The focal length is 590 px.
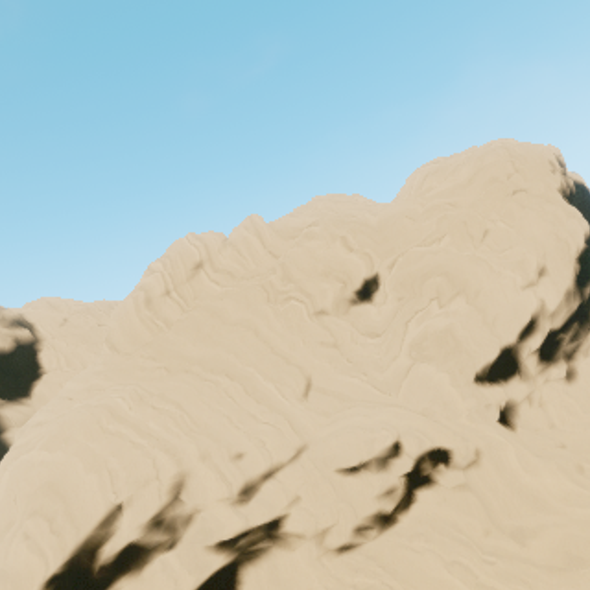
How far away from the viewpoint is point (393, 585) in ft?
90.0

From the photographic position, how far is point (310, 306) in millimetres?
37826

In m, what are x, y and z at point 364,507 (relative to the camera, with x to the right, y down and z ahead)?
(3.34, 10.20, 29.25)

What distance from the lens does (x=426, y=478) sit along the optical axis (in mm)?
30057

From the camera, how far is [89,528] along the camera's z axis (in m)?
28.4

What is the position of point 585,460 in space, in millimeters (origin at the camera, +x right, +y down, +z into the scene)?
(13841, 7785, 28860)

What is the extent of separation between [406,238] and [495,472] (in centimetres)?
1494

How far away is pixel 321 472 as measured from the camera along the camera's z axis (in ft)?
100

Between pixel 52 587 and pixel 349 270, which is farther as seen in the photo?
pixel 349 270

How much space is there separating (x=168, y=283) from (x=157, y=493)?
17.7 meters

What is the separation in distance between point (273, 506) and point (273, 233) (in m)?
21.4

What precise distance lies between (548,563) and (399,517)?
6.77 metres

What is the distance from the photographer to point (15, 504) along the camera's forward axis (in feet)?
101

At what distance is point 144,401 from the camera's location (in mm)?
32998

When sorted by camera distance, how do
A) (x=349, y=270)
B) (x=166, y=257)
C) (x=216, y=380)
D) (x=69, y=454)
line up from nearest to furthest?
1. (x=69, y=454)
2. (x=216, y=380)
3. (x=349, y=270)
4. (x=166, y=257)

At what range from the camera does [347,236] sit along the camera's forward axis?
39217mm

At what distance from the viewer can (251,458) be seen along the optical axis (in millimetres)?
30568

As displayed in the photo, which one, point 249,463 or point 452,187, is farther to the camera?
point 452,187

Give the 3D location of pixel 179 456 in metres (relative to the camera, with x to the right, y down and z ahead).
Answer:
(-5.69, 7.89, 29.64)

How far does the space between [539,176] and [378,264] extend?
1120cm

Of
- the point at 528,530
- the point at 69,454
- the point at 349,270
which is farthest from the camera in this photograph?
the point at 349,270

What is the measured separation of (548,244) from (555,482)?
12.5 metres

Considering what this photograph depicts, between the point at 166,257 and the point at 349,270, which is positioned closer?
the point at 349,270
